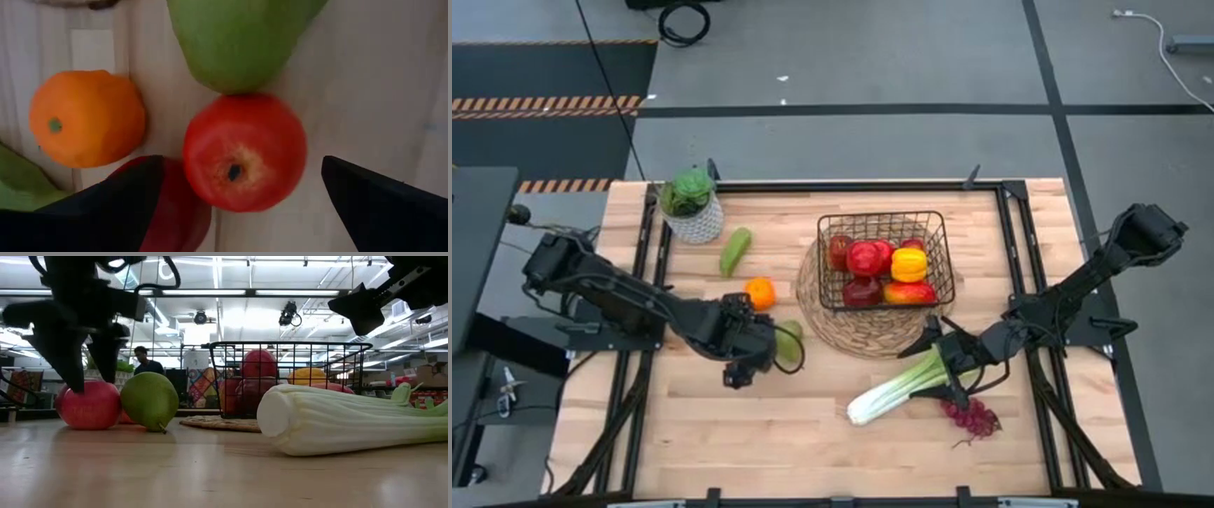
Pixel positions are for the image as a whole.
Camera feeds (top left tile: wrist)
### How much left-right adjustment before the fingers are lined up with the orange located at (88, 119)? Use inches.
Left by 3.7 inches

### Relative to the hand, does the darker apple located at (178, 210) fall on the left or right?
Left

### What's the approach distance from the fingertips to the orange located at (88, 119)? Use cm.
~3.2 centimetres

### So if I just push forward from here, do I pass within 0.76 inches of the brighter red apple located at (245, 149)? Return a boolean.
True

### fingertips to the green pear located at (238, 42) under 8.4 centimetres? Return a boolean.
True

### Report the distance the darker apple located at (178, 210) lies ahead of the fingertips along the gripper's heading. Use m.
~0.012 metres

